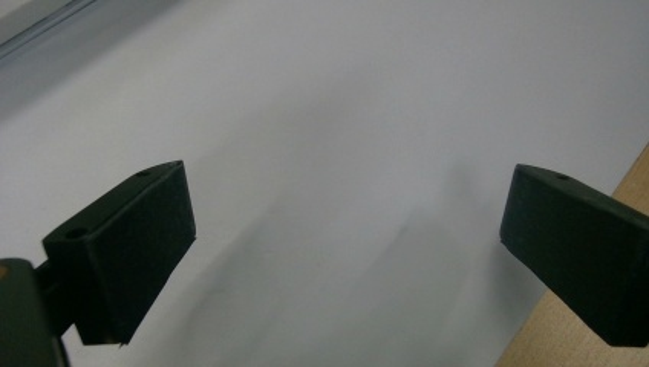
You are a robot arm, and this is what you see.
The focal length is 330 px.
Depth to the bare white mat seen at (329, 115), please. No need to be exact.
0.14 metres
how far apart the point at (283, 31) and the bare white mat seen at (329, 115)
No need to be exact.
0.06 metres
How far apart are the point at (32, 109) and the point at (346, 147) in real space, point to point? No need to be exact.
0.15 metres
